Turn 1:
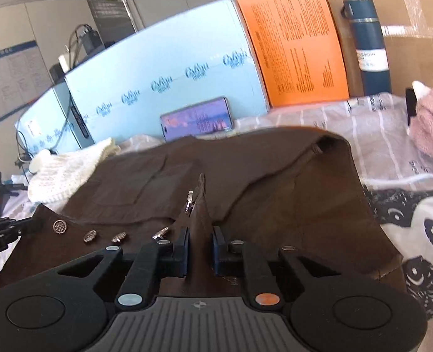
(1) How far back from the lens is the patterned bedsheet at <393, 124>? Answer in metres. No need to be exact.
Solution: 0.27
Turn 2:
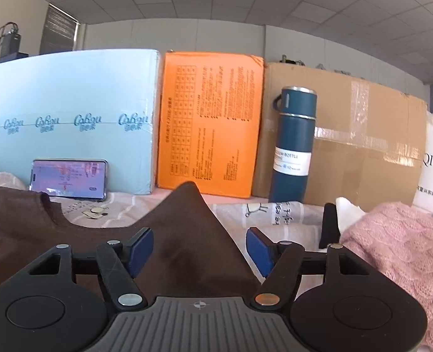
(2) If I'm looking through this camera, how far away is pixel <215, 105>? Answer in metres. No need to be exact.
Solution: 0.45
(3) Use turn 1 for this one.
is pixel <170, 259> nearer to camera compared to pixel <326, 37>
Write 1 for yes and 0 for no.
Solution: 1
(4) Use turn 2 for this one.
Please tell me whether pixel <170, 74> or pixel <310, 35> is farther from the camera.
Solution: pixel <310, 35>
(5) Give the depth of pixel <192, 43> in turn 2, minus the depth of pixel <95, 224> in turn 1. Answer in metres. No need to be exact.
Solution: 3.30
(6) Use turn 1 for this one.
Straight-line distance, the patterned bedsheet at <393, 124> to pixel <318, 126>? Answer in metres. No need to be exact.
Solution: 0.13
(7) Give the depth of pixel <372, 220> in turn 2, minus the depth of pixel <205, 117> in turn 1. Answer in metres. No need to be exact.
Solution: -0.32
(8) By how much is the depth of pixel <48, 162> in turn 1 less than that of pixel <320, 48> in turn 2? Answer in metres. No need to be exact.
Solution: 3.05
